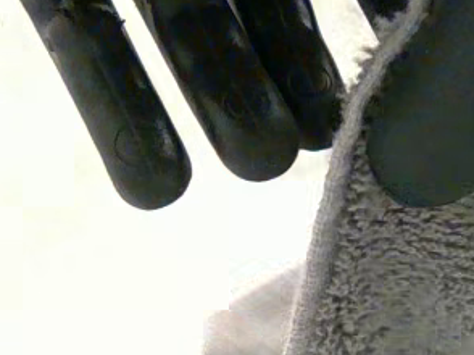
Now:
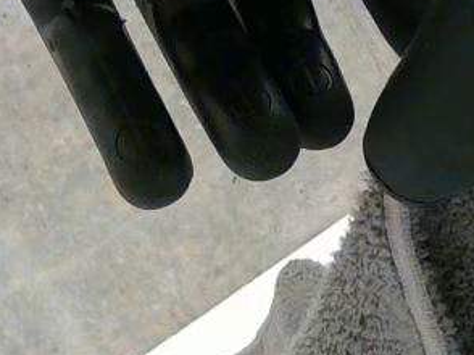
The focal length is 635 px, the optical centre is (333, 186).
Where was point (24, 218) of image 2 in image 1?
out of view
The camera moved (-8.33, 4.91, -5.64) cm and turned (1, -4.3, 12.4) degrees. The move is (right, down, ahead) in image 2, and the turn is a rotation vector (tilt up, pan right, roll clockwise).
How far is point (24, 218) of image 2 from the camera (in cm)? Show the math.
In image 1: out of view, so can't triangulate
Estimated depth ≈ 60.1 cm
